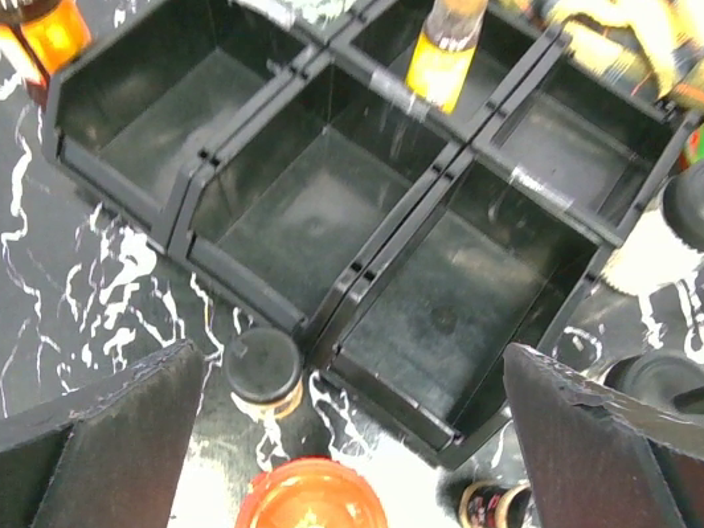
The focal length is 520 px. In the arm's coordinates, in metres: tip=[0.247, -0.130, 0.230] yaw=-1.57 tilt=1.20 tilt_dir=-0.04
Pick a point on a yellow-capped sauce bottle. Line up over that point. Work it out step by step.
Yellow-capped sauce bottle: pixel (445, 50)
Spot straight below the gripper: (324, 423)
Gap right in the picture ~ 0.064 m
Gap up in the picture ~ 0.226 m
Picture right, in the arm's axes = (cos(yaw), sin(yaw)) = (cos(-1.57), sin(-1.57)) = (0.001, -1.000)
Picture up, in the arm's axes = (-sin(yaw), cos(yaw)) = (1.000, 0.001)
Move = gap right * picture right + gap up * picture up = 0.064 * (0.001, -1.000) + 0.226 * (1.000, 0.001) = (0.226, -0.064) m
Target = tip + move = (0.247, -0.130) + (0.226, -0.064) = (0.473, -0.194) m
Length of the move = sqrt(0.226**2 + (-0.064)**2) = 0.235 m
Lined up to begin with (within 0.02 m)? 0.235 >= 0.02, so no
